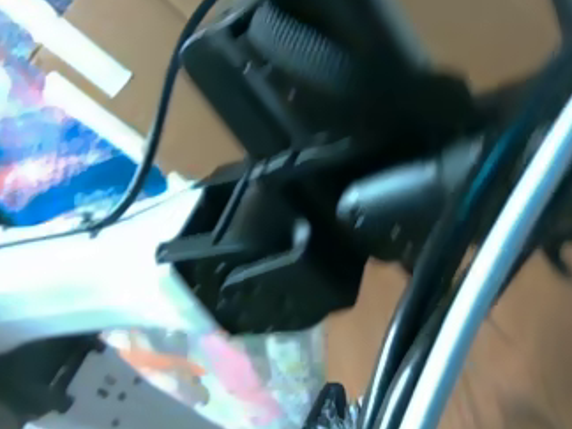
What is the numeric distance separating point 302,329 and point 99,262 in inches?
3.82

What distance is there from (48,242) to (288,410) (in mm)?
1012

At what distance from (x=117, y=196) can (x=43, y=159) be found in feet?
0.417

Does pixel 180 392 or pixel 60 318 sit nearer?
pixel 60 318

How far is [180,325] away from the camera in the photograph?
0.262 meters

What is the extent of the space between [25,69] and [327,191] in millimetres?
794

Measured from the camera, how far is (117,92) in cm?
87.6

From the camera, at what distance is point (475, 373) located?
2.032 ft

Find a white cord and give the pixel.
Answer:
[512, 221]

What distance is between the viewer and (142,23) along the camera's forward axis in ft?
2.695

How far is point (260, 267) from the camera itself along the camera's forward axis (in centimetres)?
22.1

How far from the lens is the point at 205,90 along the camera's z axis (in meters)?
0.198

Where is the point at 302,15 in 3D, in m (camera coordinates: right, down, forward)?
(0.005, -0.057, 0.167)

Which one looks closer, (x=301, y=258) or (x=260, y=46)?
(x=260, y=46)

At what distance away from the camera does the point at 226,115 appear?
7.96 inches

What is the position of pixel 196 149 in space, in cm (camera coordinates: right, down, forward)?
(-14.4, -10.8, 97.6)

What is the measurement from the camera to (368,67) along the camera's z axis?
175 millimetres
